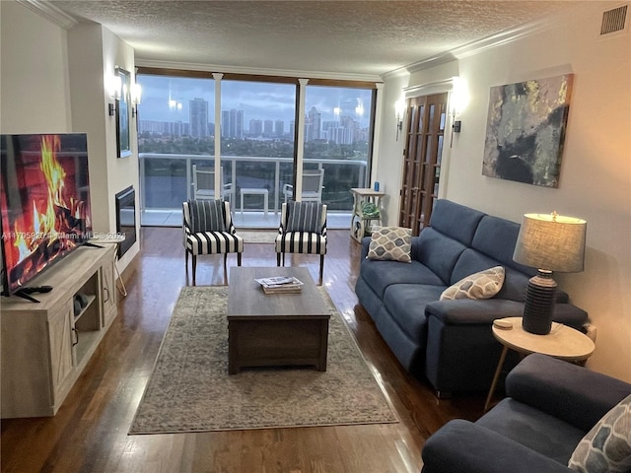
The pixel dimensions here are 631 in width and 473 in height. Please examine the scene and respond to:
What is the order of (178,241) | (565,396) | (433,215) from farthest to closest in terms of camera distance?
(178,241), (433,215), (565,396)

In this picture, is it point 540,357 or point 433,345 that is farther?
point 433,345

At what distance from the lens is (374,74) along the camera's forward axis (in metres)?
7.12

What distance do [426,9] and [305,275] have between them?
2.10 meters

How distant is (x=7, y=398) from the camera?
8.23ft

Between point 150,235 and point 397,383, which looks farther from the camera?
point 150,235

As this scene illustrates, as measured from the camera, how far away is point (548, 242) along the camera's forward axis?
98.8 inches

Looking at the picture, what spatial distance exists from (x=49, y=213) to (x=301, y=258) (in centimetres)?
341

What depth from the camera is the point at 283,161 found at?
7.64 m

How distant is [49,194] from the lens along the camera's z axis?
2893 mm

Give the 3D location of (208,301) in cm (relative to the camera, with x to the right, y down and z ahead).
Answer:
(-96, 58, 435)

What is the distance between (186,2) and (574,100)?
8.65 feet

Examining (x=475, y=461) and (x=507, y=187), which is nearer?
(x=475, y=461)

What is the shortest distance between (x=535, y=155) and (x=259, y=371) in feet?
7.92

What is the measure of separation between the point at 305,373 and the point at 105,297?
5.29ft

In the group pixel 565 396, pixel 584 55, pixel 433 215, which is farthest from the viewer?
pixel 433 215

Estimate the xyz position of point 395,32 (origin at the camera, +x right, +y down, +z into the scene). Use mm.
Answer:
(654, -1666, 3930)

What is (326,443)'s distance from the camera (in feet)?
8.04

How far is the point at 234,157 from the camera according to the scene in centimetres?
746

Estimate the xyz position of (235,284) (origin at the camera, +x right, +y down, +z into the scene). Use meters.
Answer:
(-0.60, 0.36, 3.60)

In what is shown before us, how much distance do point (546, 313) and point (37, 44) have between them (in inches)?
152

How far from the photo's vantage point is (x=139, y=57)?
645 cm

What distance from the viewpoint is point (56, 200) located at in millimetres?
3010
